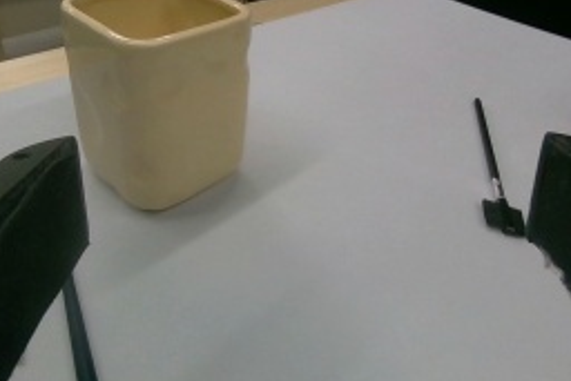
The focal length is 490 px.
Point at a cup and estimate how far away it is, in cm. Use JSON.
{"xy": [159, 90], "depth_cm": 23.3}
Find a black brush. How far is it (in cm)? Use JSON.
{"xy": [489, 157], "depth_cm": 34.6}
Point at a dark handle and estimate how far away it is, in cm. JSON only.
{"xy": [79, 346], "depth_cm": 21.1}
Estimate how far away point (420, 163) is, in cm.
34.0
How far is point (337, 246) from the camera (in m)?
0.272
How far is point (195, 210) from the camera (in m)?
0.288
